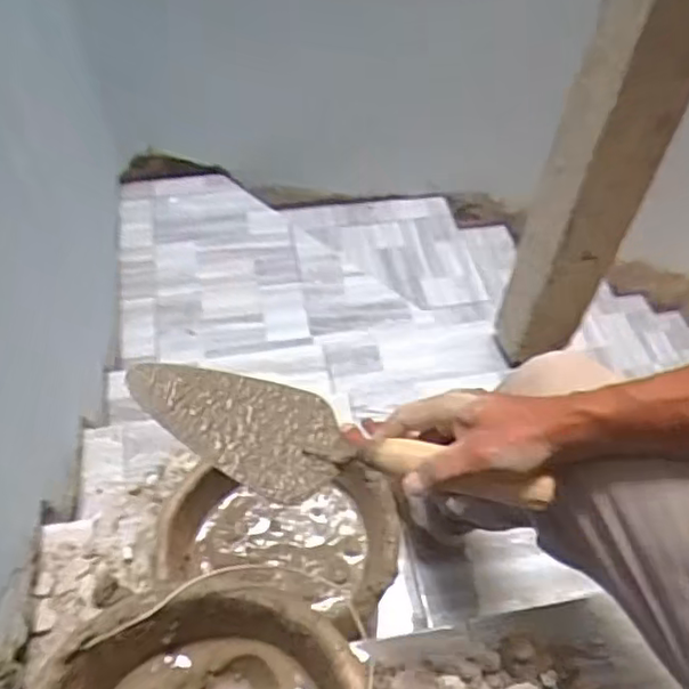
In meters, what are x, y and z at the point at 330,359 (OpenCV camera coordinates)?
(-0.032, 0.034, 1.569)

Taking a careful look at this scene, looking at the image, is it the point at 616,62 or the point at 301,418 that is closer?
the point at 301,418

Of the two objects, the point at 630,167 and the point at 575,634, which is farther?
the point at 630,167

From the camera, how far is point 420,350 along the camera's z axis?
1.59 metres

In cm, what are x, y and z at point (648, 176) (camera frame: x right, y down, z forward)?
(51.0, -28.2, 118.4)

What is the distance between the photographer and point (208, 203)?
207.6 cm

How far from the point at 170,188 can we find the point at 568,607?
170.3 centimetres

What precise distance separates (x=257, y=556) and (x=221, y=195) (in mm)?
1468

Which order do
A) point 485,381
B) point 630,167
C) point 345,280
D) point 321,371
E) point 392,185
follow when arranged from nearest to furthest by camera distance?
1. point 630,167
2. point 485,381
3. point 321,371
4. point 345,280
5. point 392,185

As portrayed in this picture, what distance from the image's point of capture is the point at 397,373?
157.5cm

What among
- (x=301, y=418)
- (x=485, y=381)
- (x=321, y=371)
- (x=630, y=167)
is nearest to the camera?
(x=301, y=418)

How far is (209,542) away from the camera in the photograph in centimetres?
79.8

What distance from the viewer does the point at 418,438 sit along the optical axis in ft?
1.64

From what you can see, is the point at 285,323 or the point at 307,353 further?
the point at 285,323

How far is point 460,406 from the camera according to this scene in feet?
1.57

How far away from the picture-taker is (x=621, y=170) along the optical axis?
1.16 meters

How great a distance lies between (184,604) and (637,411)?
34.9cm

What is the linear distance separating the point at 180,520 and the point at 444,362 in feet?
2.99

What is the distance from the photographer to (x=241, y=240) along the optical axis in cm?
202.3

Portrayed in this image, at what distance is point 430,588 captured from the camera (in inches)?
34.43

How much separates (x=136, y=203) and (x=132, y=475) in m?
1.08

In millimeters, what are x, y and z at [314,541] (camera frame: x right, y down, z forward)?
(-36, 231, 829)

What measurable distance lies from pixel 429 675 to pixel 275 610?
0.616 feet
